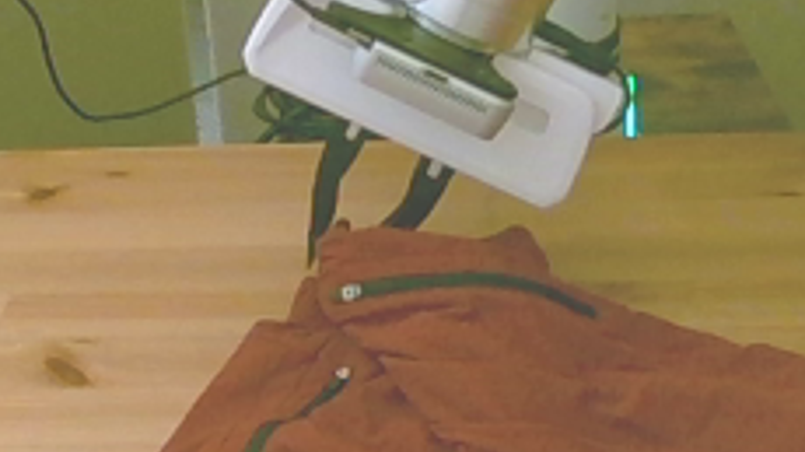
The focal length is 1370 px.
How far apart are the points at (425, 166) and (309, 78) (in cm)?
8.4
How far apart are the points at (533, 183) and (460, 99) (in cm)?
6.4
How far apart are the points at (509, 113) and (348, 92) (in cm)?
9.0
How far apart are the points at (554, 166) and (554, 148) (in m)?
0.01
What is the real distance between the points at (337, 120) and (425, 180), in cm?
6.1
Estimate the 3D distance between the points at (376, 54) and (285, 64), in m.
0.05
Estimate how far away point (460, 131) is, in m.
0.77
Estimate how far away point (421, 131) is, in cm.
76.9
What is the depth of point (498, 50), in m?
0.74
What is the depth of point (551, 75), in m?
0.75
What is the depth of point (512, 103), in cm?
75.9
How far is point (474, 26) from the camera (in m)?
0.72
